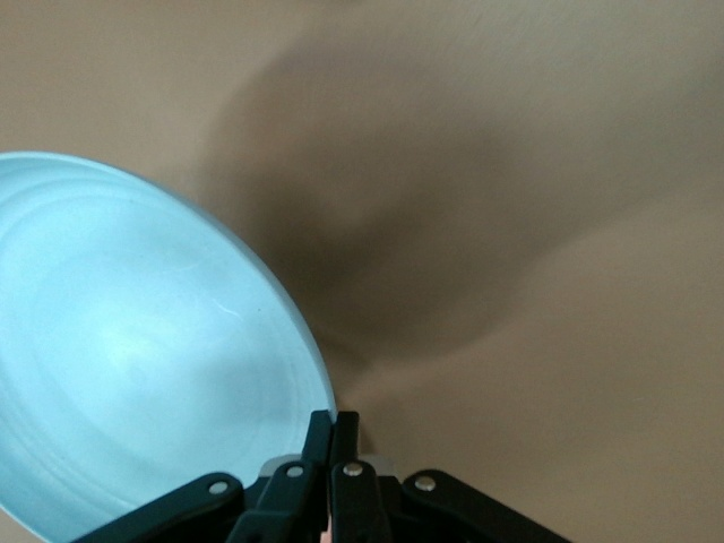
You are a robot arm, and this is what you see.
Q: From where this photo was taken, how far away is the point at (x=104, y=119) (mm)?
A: 272 millimetres
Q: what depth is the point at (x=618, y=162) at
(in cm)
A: 22.6 centimetres
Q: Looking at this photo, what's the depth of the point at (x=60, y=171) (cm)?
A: 15.2 centimetres
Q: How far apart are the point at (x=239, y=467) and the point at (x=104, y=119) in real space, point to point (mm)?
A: 227 millimetres
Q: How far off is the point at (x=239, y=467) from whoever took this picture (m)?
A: 0.189 metres
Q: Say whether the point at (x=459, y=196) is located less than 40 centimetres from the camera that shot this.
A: Yes
